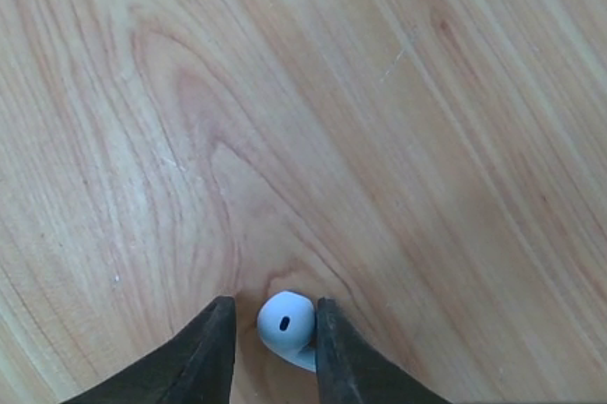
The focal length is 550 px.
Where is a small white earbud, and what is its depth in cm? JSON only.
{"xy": [288, 313], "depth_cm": 14.4}
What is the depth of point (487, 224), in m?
0.145
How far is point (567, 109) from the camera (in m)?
0.141
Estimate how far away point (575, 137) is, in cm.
14.1
